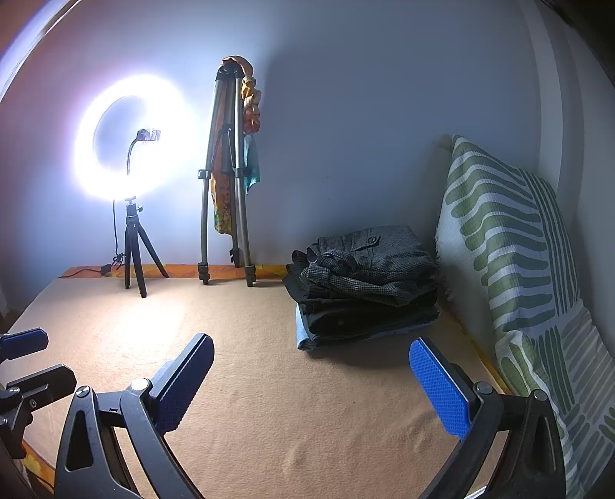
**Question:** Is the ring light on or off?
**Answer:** On

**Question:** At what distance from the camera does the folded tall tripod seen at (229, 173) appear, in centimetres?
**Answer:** 44.5 centimeters

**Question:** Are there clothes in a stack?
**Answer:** Yes, there is a stack of dark clothes.

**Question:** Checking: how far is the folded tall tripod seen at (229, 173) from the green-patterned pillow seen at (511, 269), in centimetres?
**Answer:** 61.9 centimeters

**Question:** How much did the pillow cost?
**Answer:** The photo can't show how much the pillow cost.

